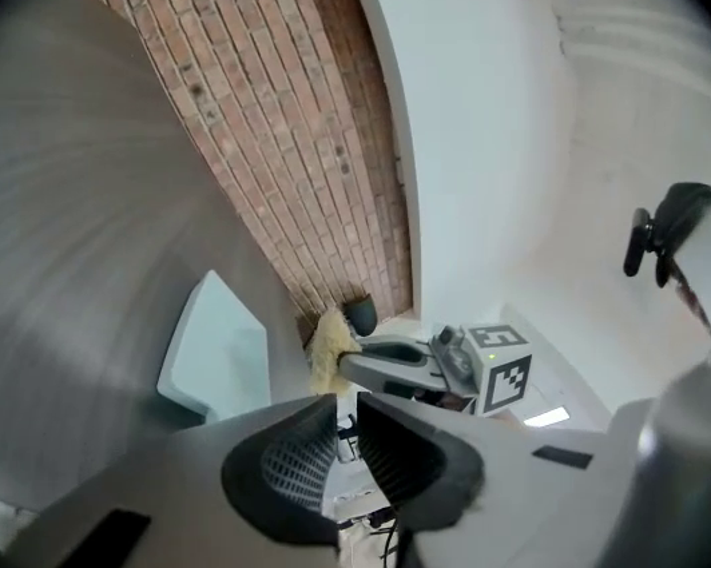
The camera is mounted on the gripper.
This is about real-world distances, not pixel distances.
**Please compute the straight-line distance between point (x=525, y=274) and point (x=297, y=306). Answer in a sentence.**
It's about 192.5cm.

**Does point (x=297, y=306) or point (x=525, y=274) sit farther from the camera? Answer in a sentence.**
Point (x=525, y=274) is further away.

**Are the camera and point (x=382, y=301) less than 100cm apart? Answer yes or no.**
No.

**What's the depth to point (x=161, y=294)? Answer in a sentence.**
I'd estimate 18.5cm.

